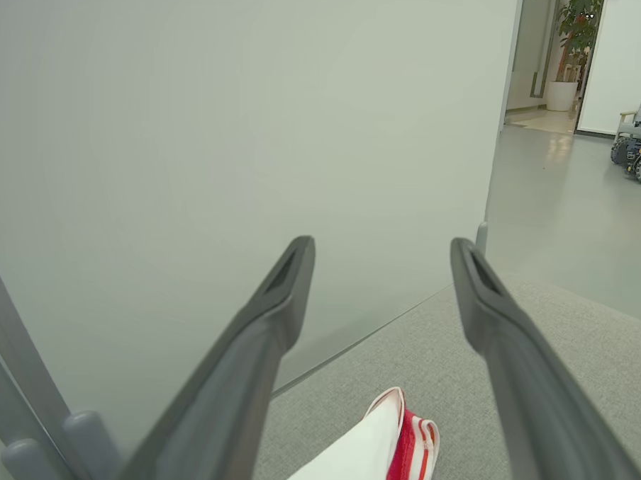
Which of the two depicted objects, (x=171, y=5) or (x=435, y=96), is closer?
(x=171, y=5)

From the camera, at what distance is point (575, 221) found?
5.187 feet

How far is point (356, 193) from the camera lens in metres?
0.645

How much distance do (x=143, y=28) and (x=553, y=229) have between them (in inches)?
69.76

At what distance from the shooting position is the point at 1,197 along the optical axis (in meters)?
0.380

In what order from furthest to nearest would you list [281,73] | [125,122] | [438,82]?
[438,82] > [281,73] > [125,122]

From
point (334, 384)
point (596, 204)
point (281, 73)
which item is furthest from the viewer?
point (596, 204)

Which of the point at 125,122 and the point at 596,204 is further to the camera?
the point at 596,204

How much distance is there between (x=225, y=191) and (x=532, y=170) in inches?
96.66

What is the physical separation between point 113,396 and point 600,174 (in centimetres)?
282.5

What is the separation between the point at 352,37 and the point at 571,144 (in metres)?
3.242

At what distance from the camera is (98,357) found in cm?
49.8

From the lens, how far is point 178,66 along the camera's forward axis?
41.9cm

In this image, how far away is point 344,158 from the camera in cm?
60.1

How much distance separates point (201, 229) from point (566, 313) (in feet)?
1.662

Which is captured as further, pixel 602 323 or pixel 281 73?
pixel 281 73

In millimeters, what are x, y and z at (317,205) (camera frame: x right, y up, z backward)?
(-4, 60, -604)

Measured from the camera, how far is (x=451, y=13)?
61.6 centimetres

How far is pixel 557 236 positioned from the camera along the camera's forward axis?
148.1 centimetres

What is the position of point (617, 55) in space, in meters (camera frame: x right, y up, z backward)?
(2.566, 1.612, -2.535)

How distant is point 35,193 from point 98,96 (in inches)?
4.79

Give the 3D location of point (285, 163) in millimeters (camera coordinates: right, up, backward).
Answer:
(-53, 119, -543)

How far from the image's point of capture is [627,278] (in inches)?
45.10
